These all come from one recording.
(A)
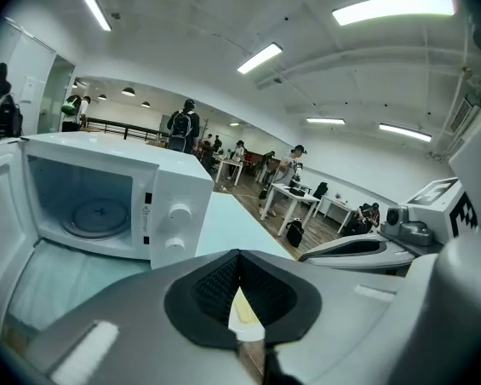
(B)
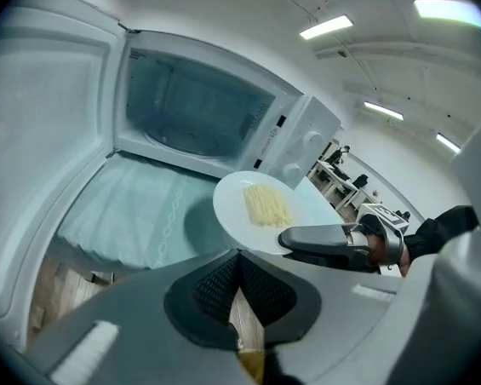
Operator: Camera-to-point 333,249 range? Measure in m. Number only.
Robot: 0.11
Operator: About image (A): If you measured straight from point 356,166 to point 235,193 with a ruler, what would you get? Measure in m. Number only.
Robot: 4.19
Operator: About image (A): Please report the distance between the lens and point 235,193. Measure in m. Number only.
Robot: 3.47
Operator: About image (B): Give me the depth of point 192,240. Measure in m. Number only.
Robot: 0.18
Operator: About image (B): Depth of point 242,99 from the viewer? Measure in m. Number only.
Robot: 0.37
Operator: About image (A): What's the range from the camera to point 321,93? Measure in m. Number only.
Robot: 2.62
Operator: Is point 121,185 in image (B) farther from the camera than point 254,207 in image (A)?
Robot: No.
